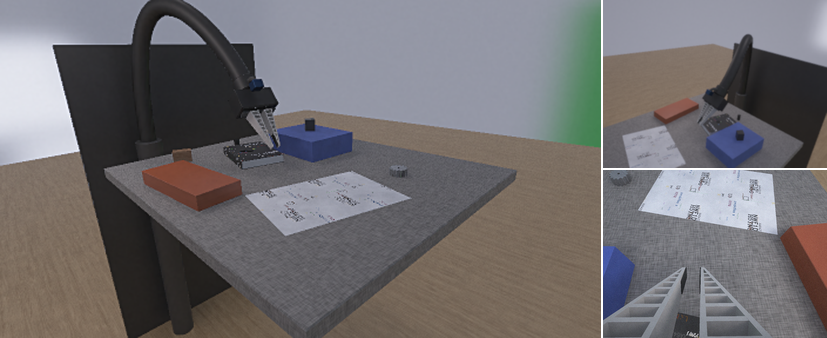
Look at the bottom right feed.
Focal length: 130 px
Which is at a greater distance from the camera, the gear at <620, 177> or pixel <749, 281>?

gear at <620, 177>

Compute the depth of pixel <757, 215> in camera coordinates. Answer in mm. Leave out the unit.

297

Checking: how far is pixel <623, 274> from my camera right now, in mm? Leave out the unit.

178

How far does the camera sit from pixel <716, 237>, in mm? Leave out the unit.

257

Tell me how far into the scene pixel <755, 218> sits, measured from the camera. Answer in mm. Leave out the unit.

290

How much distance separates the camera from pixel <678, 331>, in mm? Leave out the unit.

156

